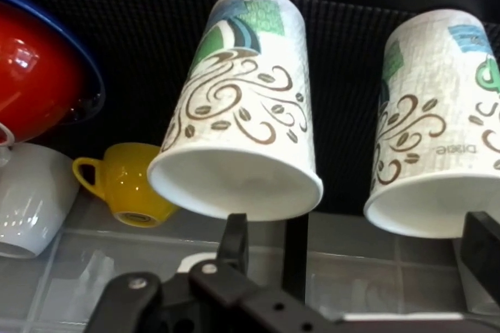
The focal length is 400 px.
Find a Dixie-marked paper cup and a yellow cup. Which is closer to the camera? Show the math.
Dixie-marked paper cup: at (234, 162), depth ≈ 18.2 cm
Yellow cup: at (139, 207), depth ≈ 37.3 cm
Depths: 18.2 < 37.3
Answer: Dixie-marked paper cup
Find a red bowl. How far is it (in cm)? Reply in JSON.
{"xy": [5, 66], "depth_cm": 23.0}
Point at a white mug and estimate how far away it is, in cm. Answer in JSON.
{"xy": [19, 206], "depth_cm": 37.8}
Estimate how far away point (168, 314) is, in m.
0.110
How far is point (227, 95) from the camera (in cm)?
17.8
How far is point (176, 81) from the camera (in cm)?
29.6
